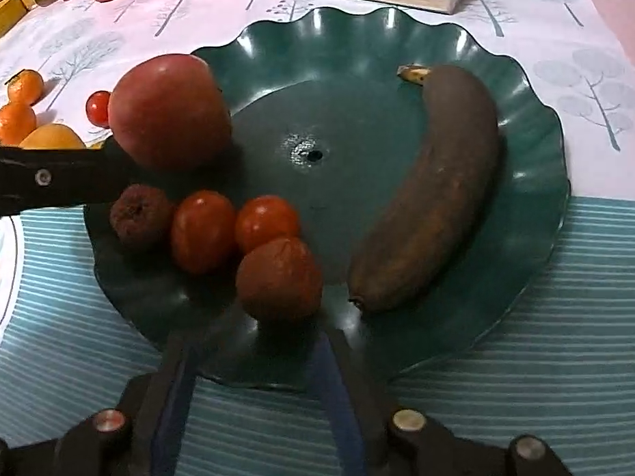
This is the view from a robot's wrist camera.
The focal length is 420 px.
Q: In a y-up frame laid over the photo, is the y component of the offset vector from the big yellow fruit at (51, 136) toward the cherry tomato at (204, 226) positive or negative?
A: negative
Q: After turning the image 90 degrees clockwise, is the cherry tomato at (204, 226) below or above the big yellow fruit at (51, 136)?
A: below
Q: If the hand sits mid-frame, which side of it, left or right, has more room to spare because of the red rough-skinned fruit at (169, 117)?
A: right
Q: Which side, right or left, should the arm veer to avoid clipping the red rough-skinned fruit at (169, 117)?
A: right
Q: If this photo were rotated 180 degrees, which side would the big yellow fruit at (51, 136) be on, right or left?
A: right
